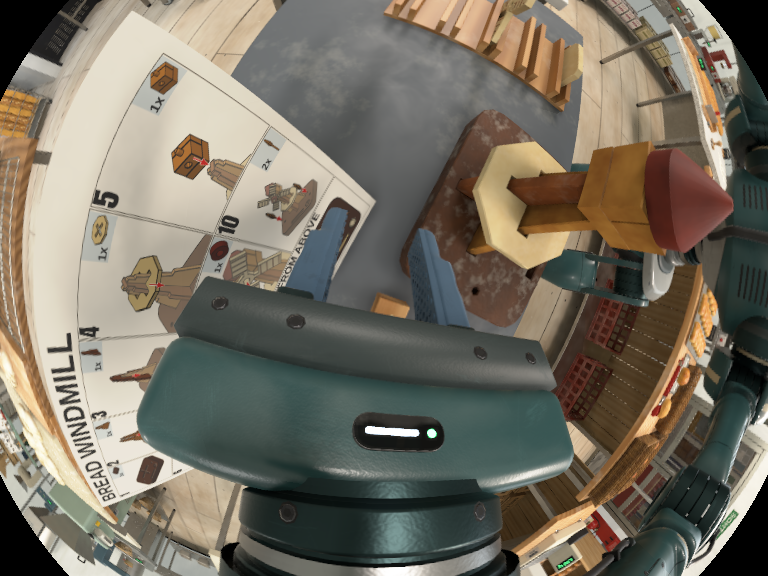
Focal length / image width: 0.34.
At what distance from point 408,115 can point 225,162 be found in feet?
0.845

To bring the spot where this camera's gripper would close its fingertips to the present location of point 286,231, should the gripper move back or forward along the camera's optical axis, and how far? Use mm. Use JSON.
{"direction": "forward", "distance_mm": 54}

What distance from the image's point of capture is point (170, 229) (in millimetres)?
111

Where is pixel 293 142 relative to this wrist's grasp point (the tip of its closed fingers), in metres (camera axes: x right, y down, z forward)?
(-0.061, -0.071, 0.006)

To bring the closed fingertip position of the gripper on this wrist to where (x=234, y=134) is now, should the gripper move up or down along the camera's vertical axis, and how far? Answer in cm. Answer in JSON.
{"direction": "up", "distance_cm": 5.7}

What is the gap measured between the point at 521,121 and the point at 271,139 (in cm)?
36.8

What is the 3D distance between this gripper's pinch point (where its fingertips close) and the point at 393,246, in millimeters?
176

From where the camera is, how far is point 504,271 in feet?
1.011

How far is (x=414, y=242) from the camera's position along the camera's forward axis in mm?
147

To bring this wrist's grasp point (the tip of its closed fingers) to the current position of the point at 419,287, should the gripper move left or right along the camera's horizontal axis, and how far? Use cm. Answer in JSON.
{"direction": "right", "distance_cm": 2.0}

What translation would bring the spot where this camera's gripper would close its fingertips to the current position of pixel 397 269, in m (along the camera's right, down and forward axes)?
(0.020, 0.009, 0.181)

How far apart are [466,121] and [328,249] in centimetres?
31.9

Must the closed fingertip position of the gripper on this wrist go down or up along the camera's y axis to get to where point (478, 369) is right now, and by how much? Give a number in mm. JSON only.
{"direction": "down", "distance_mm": 54}

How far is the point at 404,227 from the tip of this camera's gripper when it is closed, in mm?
178

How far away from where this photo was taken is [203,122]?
0.305 feet

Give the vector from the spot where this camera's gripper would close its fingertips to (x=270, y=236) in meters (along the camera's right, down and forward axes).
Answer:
(-0.088, -0.009, 0.041)

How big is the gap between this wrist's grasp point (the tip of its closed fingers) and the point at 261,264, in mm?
111

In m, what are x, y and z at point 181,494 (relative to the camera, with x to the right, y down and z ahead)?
(-2.114, 2.156, 1.447)

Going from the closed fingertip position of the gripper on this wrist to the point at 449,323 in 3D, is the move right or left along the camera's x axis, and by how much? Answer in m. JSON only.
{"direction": "right", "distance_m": 0.027}

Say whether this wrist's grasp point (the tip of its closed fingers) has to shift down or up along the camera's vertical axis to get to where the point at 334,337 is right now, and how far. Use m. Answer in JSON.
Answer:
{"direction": "down", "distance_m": 0.044}
